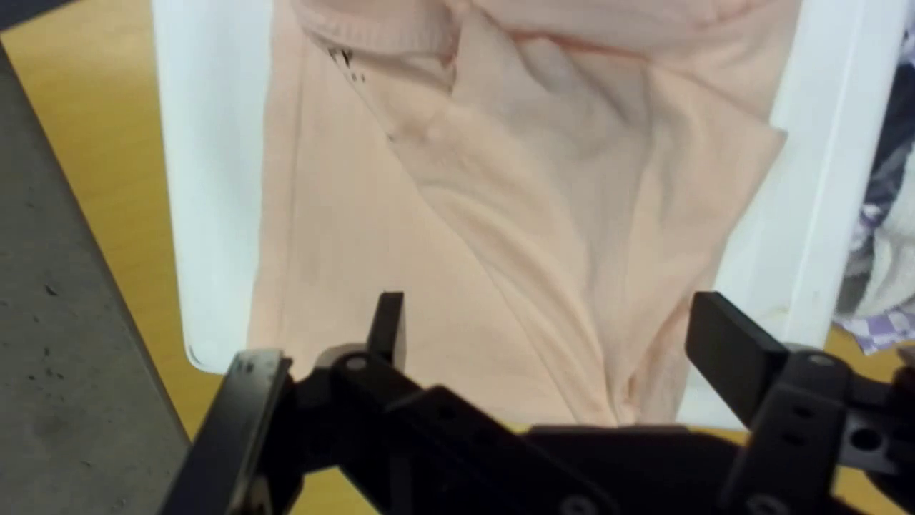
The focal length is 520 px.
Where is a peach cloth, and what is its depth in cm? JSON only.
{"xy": [522, 147], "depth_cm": 27.0}
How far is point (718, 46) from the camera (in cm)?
25.0
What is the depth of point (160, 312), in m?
0.485
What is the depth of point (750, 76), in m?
0.251
